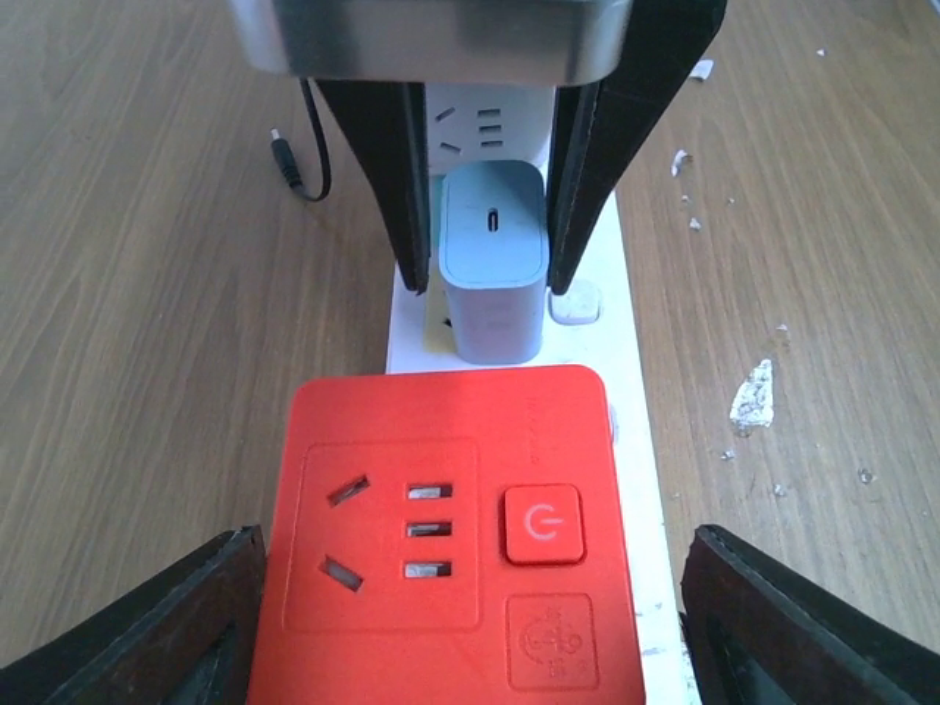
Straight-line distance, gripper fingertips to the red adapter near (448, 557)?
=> 0.6cm
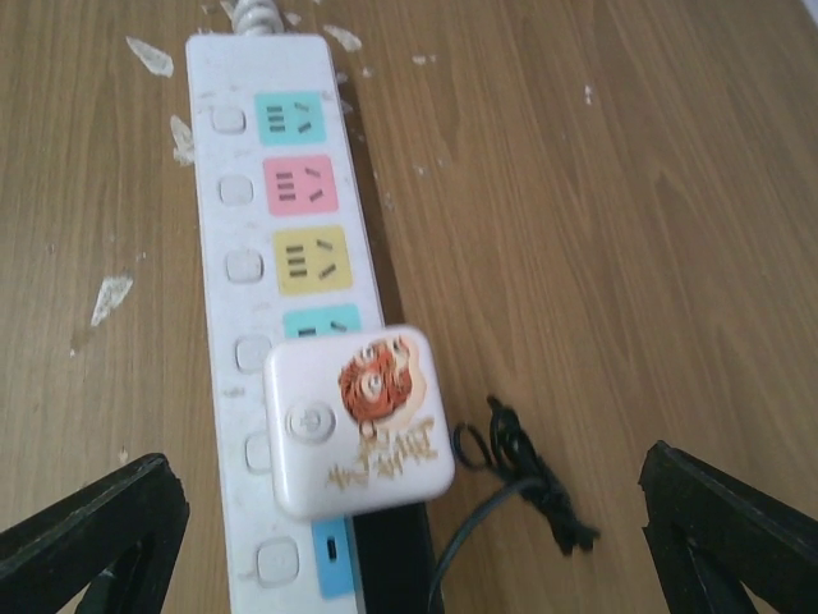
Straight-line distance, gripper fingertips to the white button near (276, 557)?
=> 12.4cm
